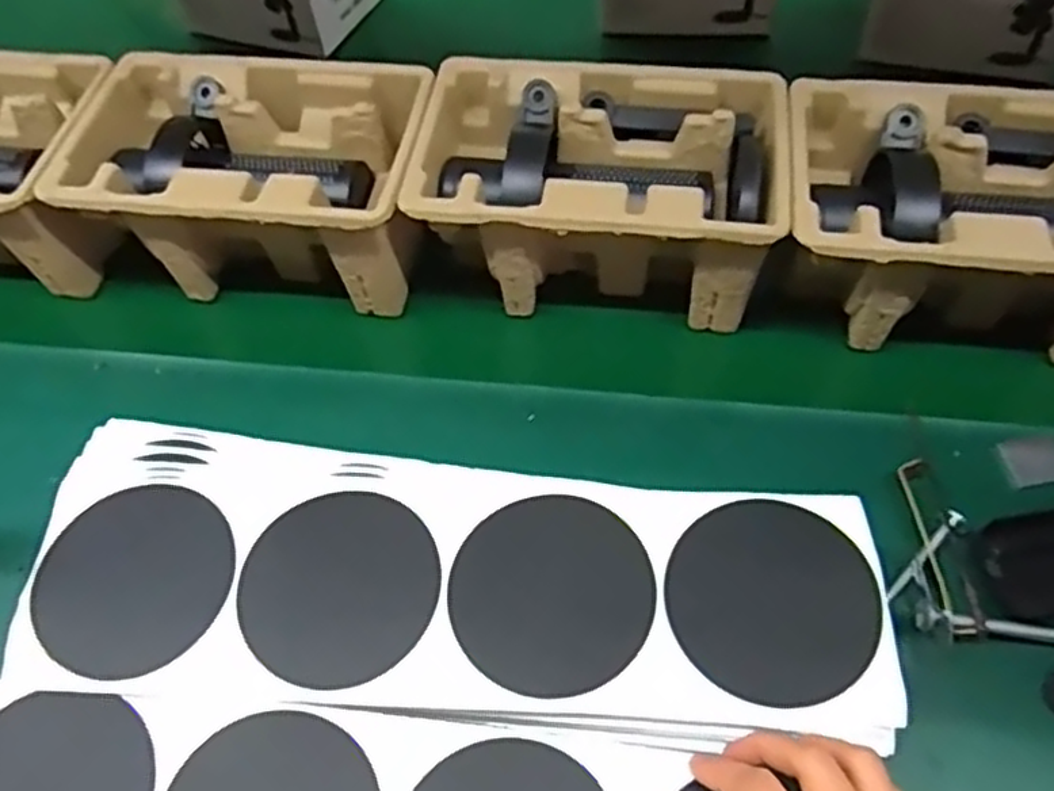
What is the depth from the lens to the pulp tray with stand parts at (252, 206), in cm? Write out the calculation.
Edge pixels: (34, 196), (418, 223)
Actual span across the view ~ 26.6 cm
Span in pixels = sqrt((418 - 34)**2 + (223 - 196)**2) = 385 px
Focal length ~ 840 px
Depth = focal length * actual span / span in pixels = 840 * 26.6 / 385 = 58.0 cm
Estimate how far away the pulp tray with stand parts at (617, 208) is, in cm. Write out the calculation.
Edge pixels: (398, 193), (791, 193)
Actual span across the view ~ 25.9 cm
Span in pixels = 791 - 398 = 393 px
Depth = focal length * actual span / span in pixels = 840 * 25.9 / 393 = 55.4 cm
